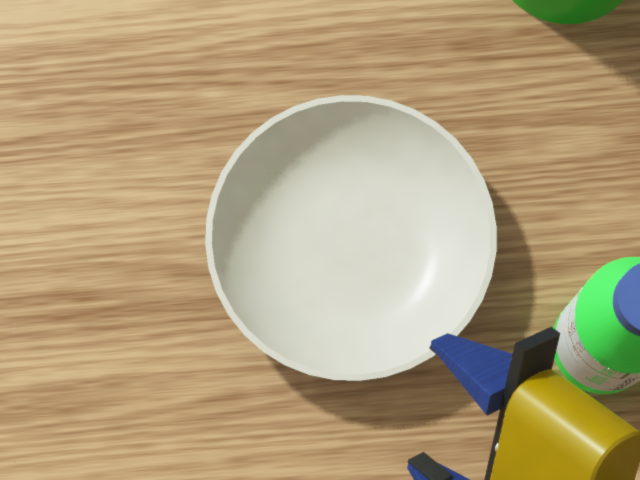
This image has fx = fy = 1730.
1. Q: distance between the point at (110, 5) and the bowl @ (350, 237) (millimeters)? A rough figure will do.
About 170 mm.
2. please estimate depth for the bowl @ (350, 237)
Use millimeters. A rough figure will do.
About 844 mm.
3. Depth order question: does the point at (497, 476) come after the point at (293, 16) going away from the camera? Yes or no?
No.
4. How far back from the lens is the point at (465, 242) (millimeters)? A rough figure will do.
About 832 mm.
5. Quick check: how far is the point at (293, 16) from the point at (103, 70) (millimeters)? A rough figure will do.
About 99 mm.
